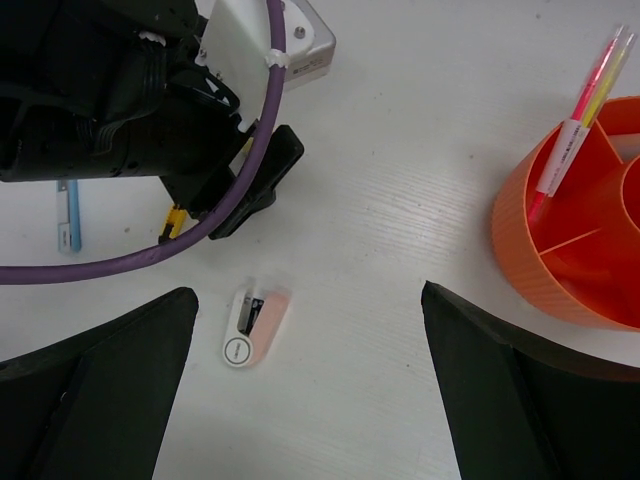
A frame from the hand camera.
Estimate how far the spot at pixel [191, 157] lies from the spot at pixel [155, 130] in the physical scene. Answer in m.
0.03 m.
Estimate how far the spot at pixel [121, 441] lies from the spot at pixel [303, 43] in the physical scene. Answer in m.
0.19 m.
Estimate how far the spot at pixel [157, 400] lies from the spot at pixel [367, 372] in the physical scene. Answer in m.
0.24 m.
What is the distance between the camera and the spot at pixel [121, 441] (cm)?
9 cm.
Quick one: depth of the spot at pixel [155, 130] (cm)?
21 cm.
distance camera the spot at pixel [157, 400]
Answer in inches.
5 in.
